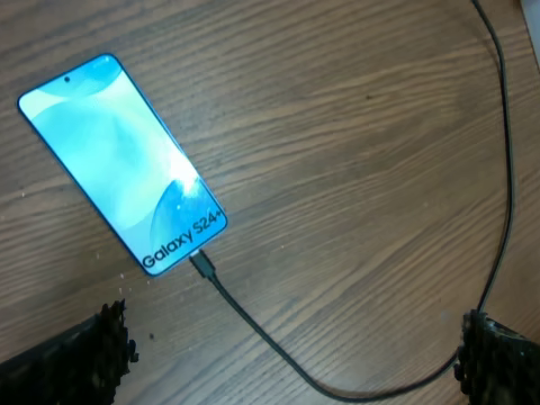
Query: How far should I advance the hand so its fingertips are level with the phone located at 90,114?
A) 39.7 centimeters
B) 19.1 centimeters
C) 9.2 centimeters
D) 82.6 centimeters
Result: B
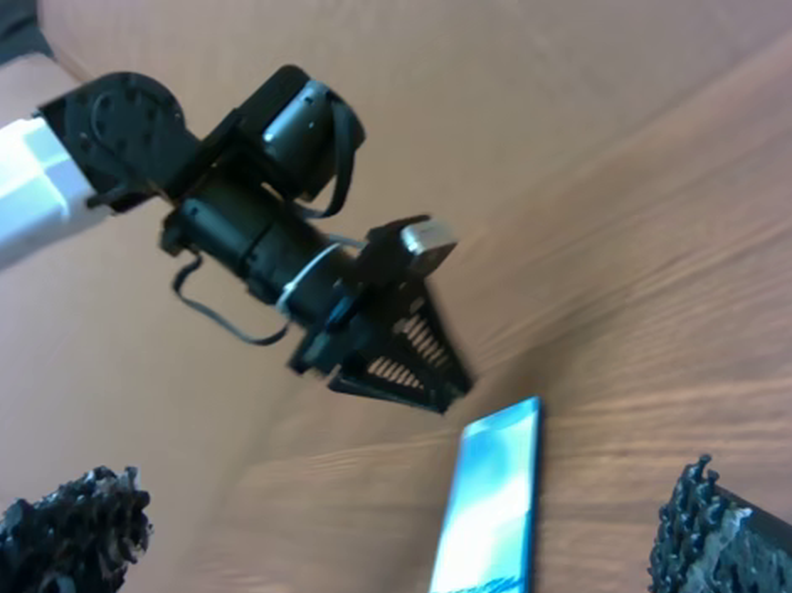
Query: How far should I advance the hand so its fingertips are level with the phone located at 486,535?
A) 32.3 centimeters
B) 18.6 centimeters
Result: B
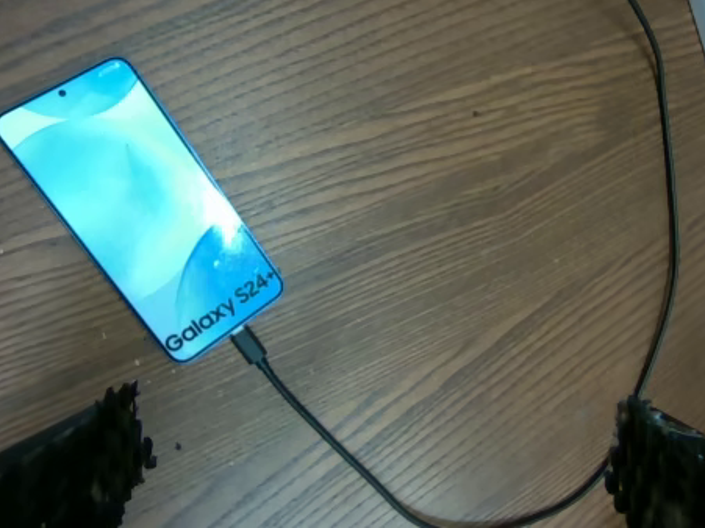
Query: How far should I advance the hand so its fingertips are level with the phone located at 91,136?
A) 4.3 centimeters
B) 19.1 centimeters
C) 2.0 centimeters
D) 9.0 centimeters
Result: B
